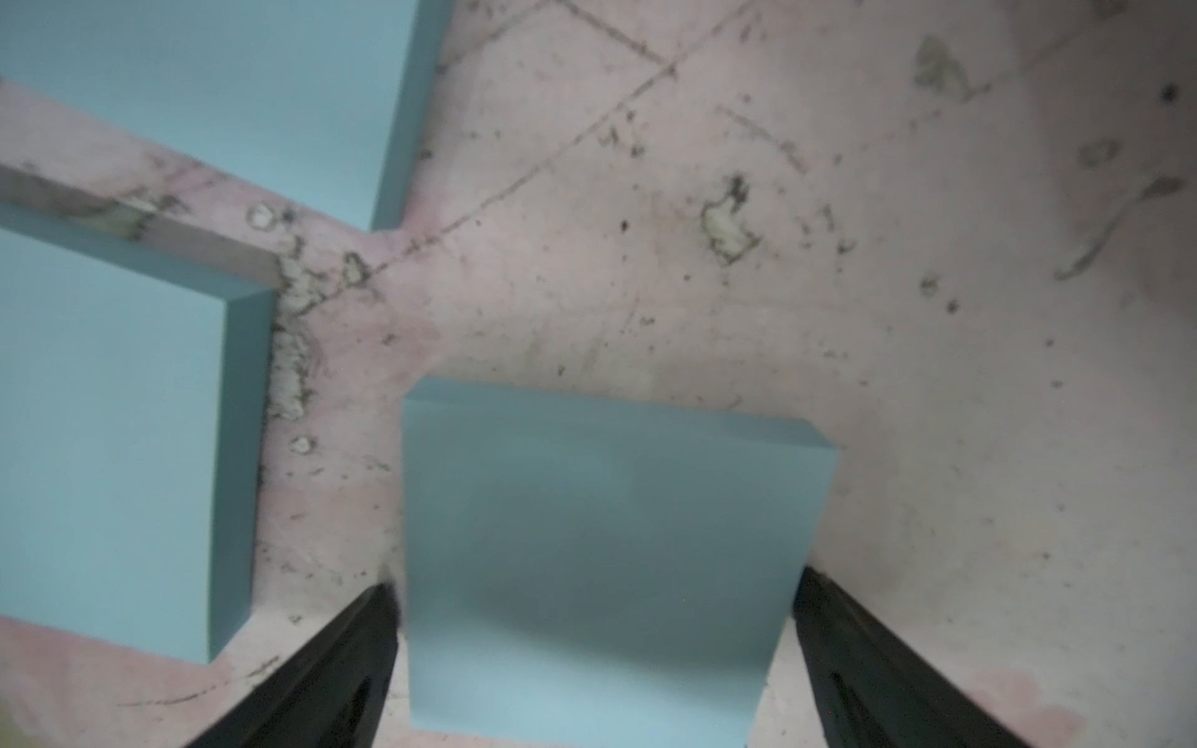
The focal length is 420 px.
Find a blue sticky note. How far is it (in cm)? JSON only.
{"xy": [608, 531], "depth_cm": 7.8}
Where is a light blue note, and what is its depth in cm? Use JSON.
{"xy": [284, 89], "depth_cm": 5.8}
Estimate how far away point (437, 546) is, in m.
0.08
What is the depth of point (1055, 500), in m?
0.09
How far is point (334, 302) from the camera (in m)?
0.08
